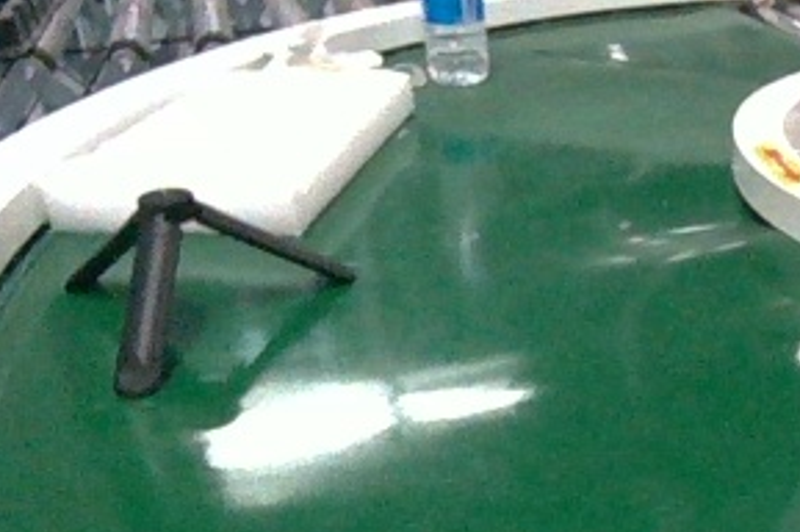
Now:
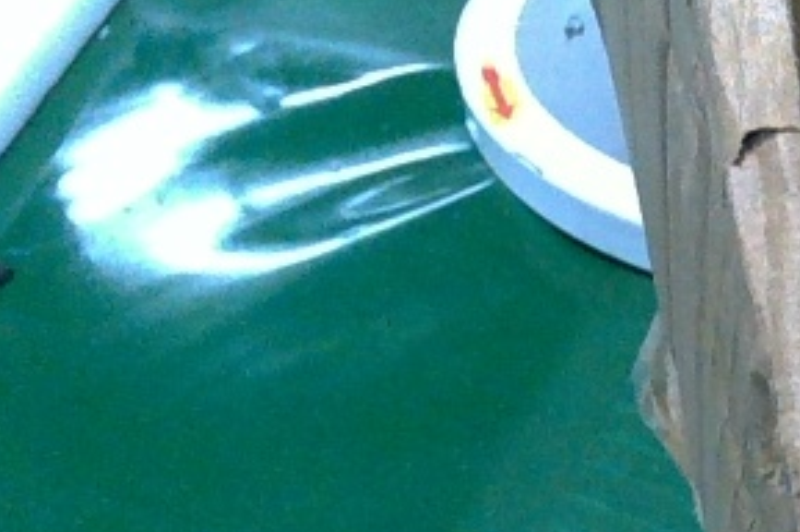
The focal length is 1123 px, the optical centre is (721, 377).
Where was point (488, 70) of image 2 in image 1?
[770, 151]
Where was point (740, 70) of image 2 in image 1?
moved
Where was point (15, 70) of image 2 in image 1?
[340, 143]
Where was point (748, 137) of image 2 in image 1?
moved
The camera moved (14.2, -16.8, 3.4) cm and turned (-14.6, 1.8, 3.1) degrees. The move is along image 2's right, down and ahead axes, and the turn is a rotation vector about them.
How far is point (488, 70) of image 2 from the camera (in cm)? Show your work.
Match in image 1: (770, 151)
Lens distortion: small
With the camera's turn undone = (770, 151) rotated by (14.6, -1.8, -3.1) degrees = (716, -171)
Disparity in y = -171 - 70 = -241 px
Pixels from centre = -171 - 377 = -548 px
Depth = (focal length · move down - pixels from centre · move ahead) / disparity = (1123 · (-16.8) - (-548) · 3.4) / (-241) = (-18866.4 - (-1863.2)) / (-241) = -17003.2 / (-241) = 70.6 cm
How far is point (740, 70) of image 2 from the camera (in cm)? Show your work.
Match in image 1: it moved, so can't triangulate
Depth by eye ≈ 9.7 cm
